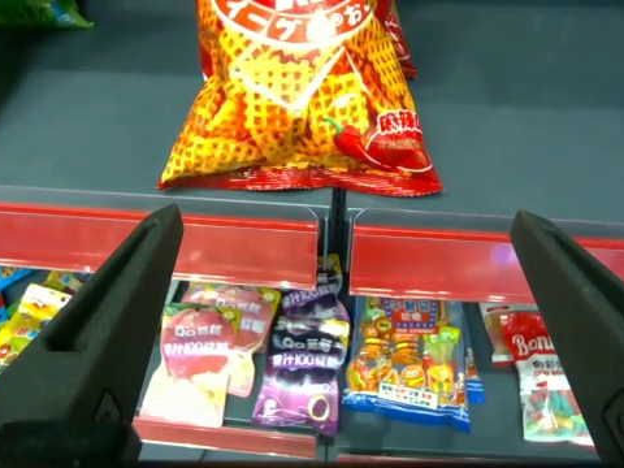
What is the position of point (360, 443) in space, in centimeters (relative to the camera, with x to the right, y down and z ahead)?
(6.0, 26.1, 52.4)

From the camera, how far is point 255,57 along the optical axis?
0.660 ft

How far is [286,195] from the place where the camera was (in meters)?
0.237

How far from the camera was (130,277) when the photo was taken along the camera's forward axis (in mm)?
95

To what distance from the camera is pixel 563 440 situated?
0.518m

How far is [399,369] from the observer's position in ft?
1.812

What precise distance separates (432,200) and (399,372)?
1.225 ft

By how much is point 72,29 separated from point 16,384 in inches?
15.97

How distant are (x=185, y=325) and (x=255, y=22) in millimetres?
478

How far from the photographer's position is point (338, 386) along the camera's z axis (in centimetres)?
55.6

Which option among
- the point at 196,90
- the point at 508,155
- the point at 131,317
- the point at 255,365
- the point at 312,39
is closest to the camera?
the point at 131,317

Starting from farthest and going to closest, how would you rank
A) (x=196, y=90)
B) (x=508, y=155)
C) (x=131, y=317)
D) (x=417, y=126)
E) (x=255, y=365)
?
(x=255, y=365), (x=196, y=90), (x=508, y=155), (x=417, y=126), (x=131, y=317)

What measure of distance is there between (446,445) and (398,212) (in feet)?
1.381

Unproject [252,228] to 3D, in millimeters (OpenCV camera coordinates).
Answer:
(-32, -3, 231)

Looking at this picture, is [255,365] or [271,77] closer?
[271,77]

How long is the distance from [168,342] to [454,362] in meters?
0.387

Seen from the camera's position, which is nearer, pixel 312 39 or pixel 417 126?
pixel 312 39

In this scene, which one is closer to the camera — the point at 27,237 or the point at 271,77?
the point at 271,77

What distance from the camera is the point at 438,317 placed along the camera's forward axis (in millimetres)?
596

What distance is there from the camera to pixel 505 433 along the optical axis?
53.2cm

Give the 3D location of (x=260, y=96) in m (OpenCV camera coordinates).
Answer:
(-0.024, -0.064, 0.203)

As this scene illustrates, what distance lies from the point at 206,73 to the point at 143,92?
0.103m

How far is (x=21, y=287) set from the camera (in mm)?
673
